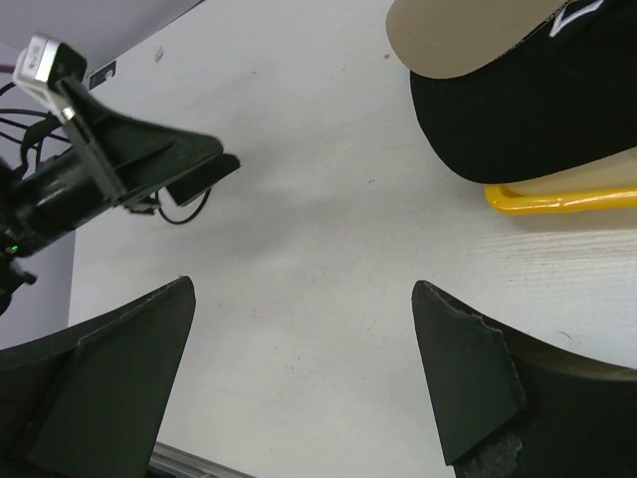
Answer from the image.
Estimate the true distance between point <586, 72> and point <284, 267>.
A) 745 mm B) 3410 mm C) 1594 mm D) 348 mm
D
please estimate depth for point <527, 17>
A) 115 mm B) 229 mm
B
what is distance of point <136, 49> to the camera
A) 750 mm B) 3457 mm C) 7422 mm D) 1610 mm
A
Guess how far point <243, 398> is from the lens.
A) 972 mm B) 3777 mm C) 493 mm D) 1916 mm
C
